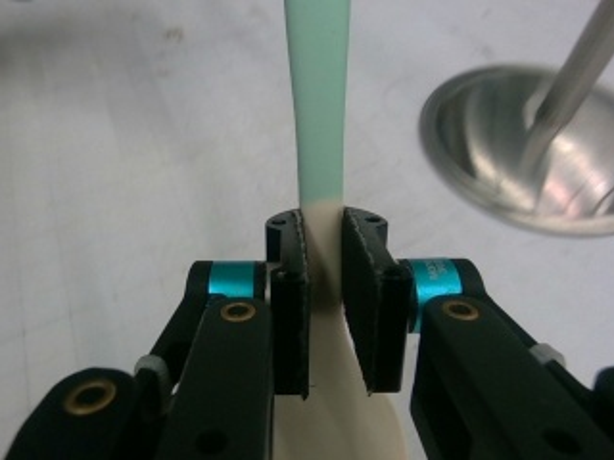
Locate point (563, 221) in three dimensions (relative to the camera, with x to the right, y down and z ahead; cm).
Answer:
(13.4, -0.5, 22.8)

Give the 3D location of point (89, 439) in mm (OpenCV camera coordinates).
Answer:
(-25, 24, 46)

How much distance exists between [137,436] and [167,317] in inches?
6.36

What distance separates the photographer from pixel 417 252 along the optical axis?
0.732 ft

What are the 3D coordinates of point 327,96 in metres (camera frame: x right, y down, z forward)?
(0.004, -0.028, 0.088)

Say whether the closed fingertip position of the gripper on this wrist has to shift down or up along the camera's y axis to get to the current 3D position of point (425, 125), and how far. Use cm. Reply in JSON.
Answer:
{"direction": "up", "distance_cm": 7.4}

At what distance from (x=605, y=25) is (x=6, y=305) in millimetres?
329

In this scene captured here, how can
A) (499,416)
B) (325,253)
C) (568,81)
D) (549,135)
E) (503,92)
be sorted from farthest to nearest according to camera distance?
(503,92)
(549,135)
(568,81)
(325,253)
(499,416)

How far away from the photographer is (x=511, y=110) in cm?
27.8

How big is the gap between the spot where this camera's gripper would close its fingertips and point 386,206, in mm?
137

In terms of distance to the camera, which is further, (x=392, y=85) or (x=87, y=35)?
(x=87, y=35)

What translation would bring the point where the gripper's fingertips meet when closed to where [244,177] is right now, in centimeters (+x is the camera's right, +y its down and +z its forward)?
(-4.0, -3.9, 14.3)

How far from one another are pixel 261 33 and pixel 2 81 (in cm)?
21.4

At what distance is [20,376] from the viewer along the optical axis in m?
0.188

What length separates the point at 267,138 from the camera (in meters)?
0.275

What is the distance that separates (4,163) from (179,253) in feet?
0.499

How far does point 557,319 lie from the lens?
0.661 feet

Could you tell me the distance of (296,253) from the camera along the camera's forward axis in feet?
0.275

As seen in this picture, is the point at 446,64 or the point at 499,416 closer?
the point at 499,416

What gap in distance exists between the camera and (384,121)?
0.925 ft

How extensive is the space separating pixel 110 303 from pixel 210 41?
23.9 cm

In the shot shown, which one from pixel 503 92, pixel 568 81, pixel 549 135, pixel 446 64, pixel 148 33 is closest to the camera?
pixel 568 81

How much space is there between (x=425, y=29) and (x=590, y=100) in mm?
134

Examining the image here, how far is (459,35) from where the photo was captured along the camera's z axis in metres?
0.339

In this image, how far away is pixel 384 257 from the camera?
0.082 metres

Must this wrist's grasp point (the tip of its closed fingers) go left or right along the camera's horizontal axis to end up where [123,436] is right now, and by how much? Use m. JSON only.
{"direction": "left", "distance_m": 0.023}
